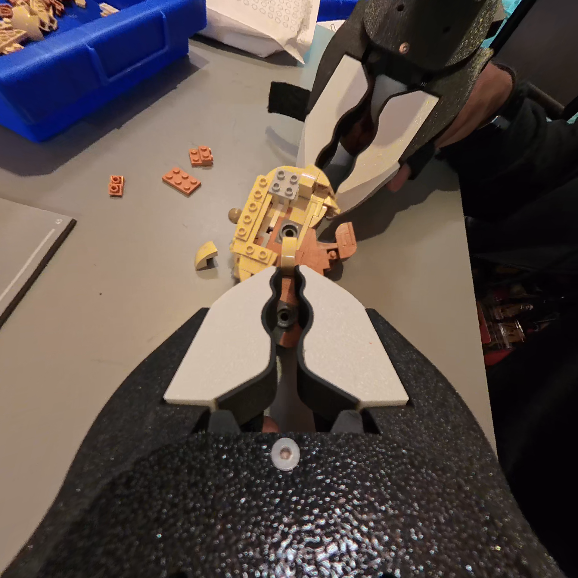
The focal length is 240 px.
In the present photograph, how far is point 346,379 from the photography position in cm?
6.8

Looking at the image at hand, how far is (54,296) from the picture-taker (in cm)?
14.0

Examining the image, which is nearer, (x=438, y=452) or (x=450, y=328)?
(x=438, y=452)

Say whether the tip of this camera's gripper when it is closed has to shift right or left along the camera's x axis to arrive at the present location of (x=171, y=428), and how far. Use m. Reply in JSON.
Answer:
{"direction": "left", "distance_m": 0.026}

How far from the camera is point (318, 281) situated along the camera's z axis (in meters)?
0.111

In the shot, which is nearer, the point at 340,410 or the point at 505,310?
the point at 340,410

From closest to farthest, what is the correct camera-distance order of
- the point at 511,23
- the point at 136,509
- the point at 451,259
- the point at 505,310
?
1. the point at 136,509
2. the point at 451,259
3. the point at 505,310
4. the point at 511,23

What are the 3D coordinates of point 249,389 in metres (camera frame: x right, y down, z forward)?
(-0.011, 0.027, 0.066)

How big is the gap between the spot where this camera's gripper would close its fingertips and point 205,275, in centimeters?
6.1

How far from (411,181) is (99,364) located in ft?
1.026

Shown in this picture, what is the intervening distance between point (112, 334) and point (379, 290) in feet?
0.606

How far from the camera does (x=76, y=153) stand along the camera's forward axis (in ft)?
0.594

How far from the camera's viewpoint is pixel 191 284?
0.162 metres

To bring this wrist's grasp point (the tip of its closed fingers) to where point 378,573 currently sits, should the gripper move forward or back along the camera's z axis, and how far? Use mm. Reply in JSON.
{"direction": "back", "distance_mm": 107}

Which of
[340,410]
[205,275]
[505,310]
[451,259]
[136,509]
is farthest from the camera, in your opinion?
[505,310]

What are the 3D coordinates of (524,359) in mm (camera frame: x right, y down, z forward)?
(231, 69, 238)

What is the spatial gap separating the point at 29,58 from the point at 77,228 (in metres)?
0.095

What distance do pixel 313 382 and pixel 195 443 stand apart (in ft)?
0.106

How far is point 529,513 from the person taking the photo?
0.224m

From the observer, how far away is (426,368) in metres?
0.072

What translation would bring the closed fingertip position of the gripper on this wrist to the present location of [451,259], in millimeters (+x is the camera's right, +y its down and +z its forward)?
(154, -17, 86)

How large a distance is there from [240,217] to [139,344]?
0.311ft

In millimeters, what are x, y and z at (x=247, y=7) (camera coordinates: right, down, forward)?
(-46, -306, 263)

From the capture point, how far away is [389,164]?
155 millimetres

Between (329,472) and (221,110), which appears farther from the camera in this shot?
(221,110)

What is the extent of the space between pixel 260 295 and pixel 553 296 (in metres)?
0.297

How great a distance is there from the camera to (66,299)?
14.1cm
